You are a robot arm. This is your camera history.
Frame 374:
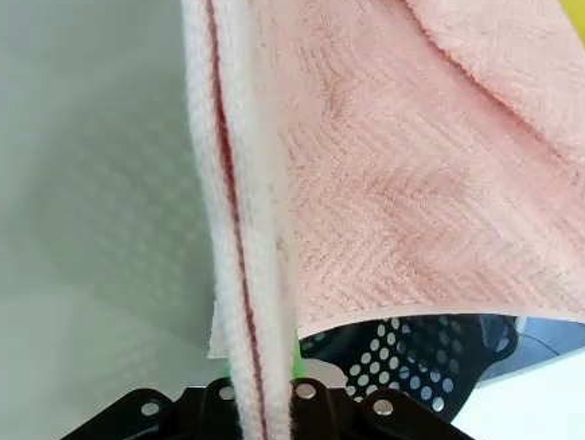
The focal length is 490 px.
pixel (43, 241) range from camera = 18.5 inches
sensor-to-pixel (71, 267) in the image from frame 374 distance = 19.2 inches
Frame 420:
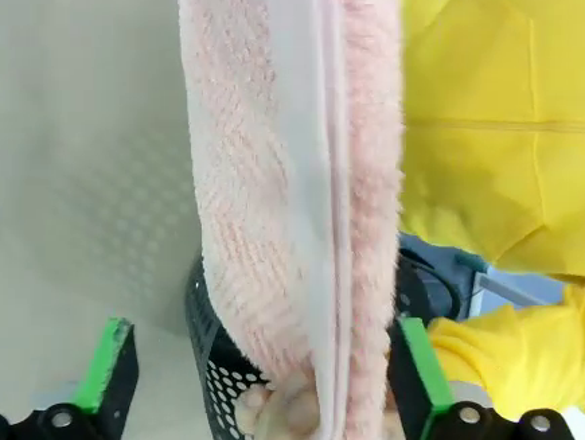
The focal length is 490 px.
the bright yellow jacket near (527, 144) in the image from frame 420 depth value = 17.1 inches
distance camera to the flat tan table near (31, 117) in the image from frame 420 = 18.6 inches
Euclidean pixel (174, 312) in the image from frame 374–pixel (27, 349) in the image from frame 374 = 7.2 inches
